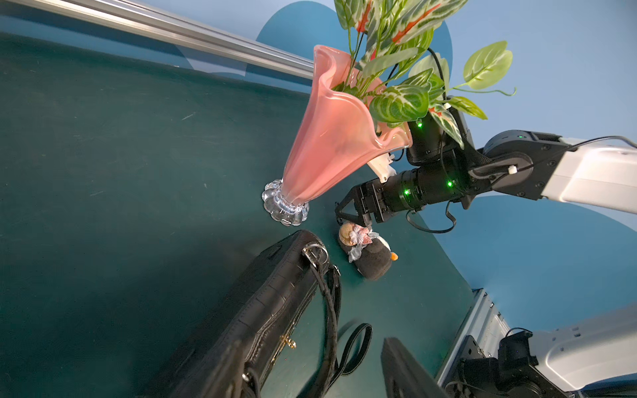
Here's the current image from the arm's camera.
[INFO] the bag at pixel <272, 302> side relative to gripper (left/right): left
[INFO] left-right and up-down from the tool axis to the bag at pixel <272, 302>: 3.6 cm to the left and 6.2 cm down
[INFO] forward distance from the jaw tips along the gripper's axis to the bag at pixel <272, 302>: 6.6 cm
